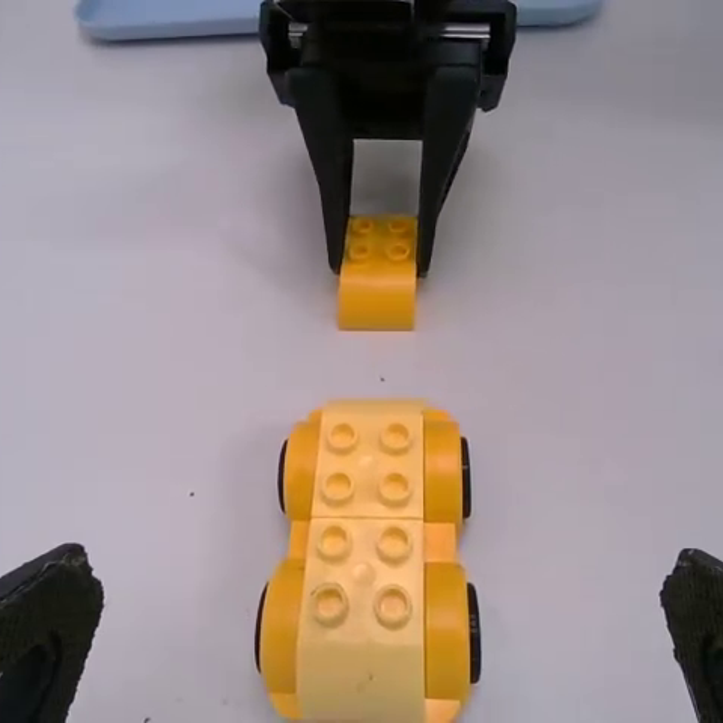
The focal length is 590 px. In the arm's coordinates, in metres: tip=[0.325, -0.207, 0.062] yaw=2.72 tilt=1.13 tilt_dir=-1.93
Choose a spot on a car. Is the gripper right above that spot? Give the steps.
Car: pixel (366, 559)
Going straight down, the gripper lands at: (412, 662)
Gap right in the image ≈ -0.011 m
Gap up in the image ≈ 0.024 m
Image right, in the arm's axes = (cos(yaw), sin(yaw)) = (cos(2.72), sin(2.72)) = (-0.912, 0.409)
Image up, in the arm's axes = (-sin(yaw), cos(yaw)) = (-0.409, -0.912)
Move = gap right * image right + gap up * image up = -0.011 * (-0.912, 0.409) + 0.024 * (-0.409, -0.912) = (0.000, -0.026) m
Target = tip + move = (0.325, -0.207) + (0.000, -0.026) = (0.325, -0.233) m
Distance to move = sqrt(0.000^2 + (-0.026)^2) = 0.026 m
Lined up (within 0.02 m)? 0.026 >= 0.02, so no
